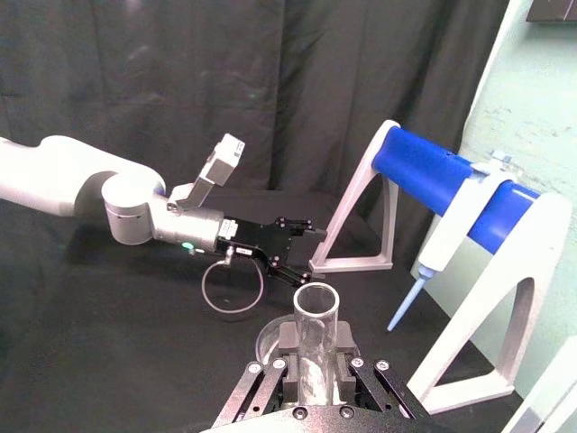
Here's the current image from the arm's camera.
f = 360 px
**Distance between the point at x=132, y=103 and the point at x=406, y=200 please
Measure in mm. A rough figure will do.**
748 mm

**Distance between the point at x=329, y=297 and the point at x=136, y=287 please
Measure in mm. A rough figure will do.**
452 mm

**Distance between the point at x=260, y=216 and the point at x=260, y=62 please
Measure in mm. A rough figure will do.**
340 mm

